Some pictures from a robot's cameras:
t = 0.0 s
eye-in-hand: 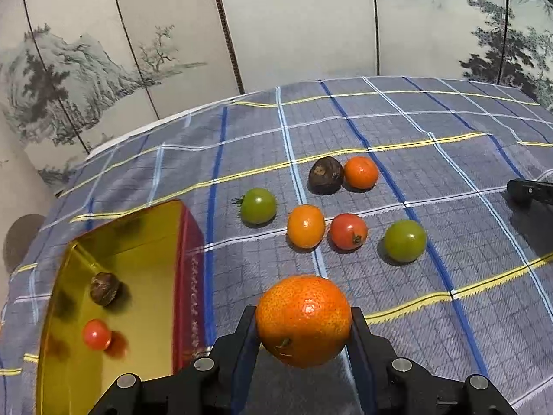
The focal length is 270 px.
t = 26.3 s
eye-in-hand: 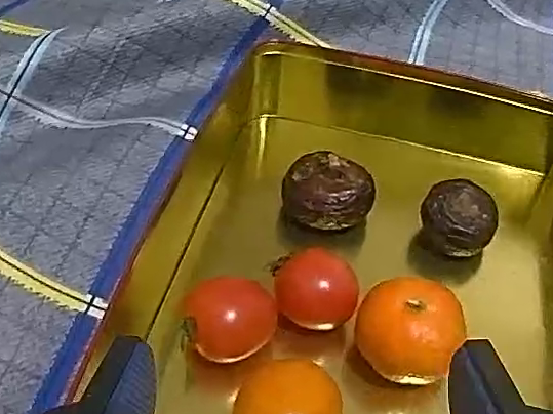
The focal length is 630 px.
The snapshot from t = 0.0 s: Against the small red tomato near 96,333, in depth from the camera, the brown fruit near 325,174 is farther.
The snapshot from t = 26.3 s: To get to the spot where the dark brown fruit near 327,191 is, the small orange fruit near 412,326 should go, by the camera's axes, 27 mm left, 45 mm up and 57 mm forward.
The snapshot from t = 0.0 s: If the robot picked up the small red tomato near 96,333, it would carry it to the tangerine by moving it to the right in the frame.
